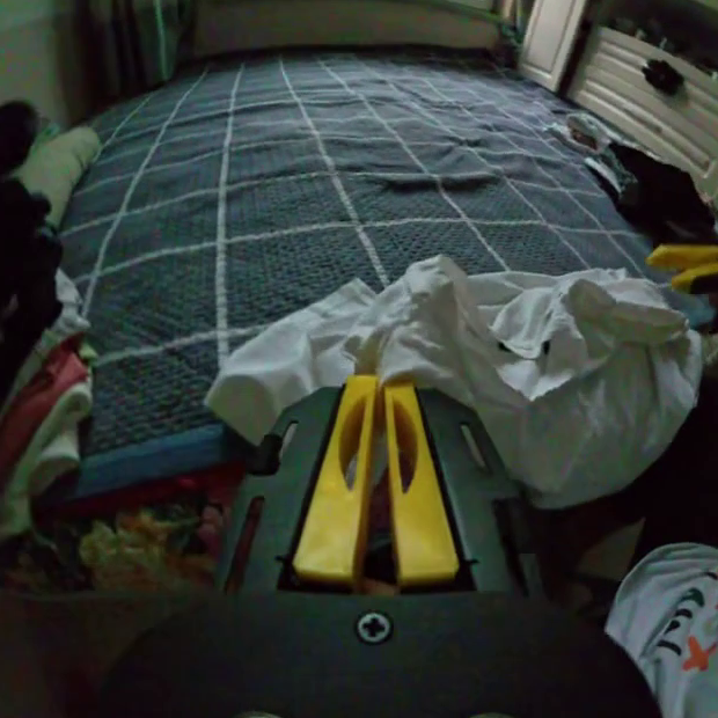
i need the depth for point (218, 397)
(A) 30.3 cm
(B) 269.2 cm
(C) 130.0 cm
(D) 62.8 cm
A
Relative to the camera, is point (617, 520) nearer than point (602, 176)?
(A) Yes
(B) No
A
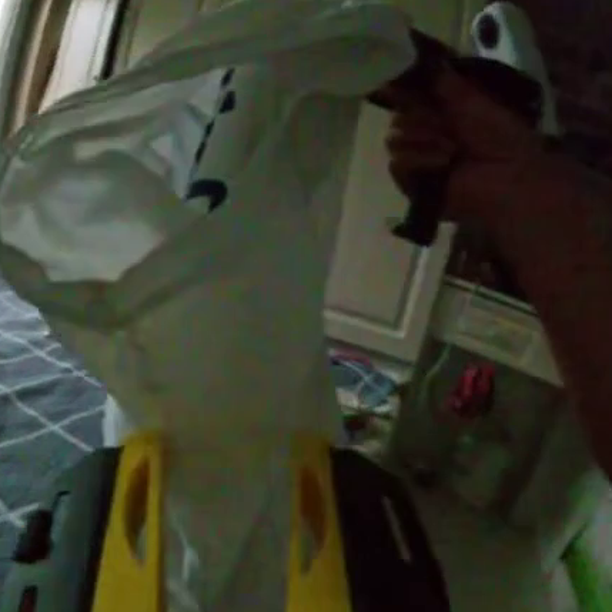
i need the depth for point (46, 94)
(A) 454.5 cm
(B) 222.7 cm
B
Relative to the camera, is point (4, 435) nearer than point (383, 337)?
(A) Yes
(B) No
A
